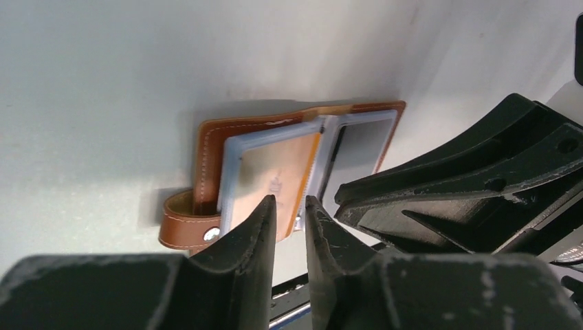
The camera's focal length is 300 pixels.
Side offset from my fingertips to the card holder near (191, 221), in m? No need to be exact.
0.05 left
